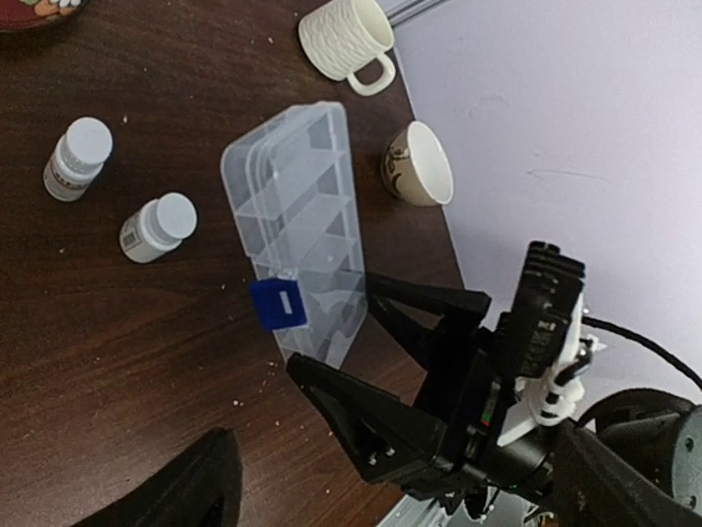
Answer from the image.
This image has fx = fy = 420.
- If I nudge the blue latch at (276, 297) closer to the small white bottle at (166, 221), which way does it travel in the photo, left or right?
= left
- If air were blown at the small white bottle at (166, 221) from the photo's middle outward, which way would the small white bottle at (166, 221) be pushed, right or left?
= left
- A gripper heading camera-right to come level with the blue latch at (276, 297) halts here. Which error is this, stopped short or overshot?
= overshot
